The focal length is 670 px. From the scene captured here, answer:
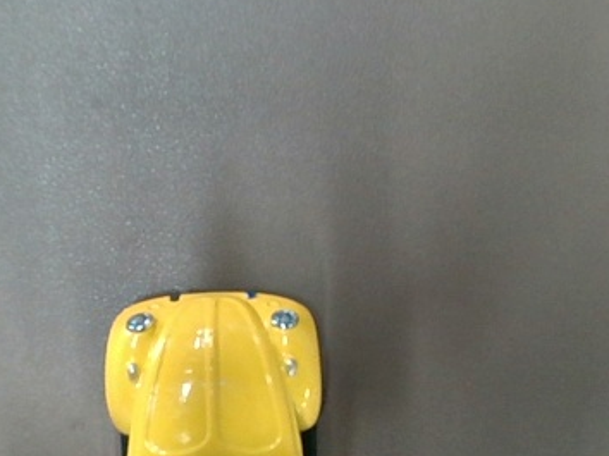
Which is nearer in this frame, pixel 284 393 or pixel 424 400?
pixel 284 393

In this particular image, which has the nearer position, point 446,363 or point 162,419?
point 162,419

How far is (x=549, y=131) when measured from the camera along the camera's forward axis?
160mm

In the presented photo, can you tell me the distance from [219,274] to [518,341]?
0.073 m

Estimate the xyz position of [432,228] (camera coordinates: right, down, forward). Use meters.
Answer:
(0.030, 0.000, 0.158)

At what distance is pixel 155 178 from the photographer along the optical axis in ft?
0.504

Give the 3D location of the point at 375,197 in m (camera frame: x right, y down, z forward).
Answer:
(0.016, -0.007, 0.157)

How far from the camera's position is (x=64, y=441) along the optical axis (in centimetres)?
15.4

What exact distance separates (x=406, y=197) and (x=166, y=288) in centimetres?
6.0

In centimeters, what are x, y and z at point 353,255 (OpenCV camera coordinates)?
(1.1, 0.7, 15.7)

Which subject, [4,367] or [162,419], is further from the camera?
[4,367]

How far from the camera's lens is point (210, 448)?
129mm

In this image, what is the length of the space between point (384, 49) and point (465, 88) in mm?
21

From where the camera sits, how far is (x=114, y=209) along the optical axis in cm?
15.3

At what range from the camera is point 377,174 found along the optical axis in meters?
0.157

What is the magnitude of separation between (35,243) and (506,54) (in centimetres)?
11.7

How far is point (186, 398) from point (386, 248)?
0.058m

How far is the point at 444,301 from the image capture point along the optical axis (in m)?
0.159

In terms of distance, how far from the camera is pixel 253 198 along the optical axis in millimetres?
155

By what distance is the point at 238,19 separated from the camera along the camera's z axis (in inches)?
6.06

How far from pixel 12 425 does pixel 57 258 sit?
42mm
